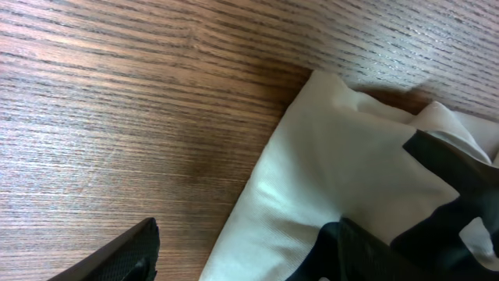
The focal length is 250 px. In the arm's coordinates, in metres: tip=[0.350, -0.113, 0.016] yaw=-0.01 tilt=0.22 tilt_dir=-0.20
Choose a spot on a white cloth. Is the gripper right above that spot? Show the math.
White cloth: at (337, 170)
Going straight down, the gripper lands at: (235, 183)
Offset right in the picture ≈ 0.042 m
Offset up in the picture ≈ 0.012 m
Picture right, in the arm's axes = (cos(yaw), sin(yaw)) = (cos(-0.01), sin(-0.01)) = (1.000, -0.010)
Picture up, in the arm's axes = (-sin(yaw), cos(yaw)) = (0.010, 1.000)
Move = offset right · picture right + offset up · picture up = 0.042 · (1.000, -0.010) + 0.012 · (0.010, 1.000) = (0.042, 0.012) m
Target = tip + move = (0.350, -0.113) + (0.042, 0.012) = (0.392, -0.101) m
Length of the move = √(0.042² + 0.012²) = 0.044 m
Lined up (within 0.02 m)? 0.044 ≥ 0.02, so no
